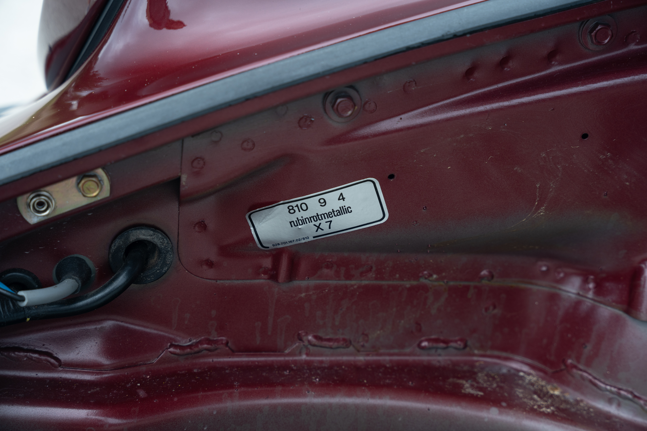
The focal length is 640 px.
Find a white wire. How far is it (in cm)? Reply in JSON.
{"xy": [48, 293], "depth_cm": 31.8}
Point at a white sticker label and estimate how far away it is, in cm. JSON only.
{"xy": [320, 214], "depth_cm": 34.6}
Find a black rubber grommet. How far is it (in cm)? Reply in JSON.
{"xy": [153, 252], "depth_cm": 35.3}
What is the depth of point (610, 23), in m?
0.312
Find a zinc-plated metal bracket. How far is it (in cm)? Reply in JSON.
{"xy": [64, 196], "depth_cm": 30.3}
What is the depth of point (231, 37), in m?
0.312
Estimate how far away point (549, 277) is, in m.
0.390
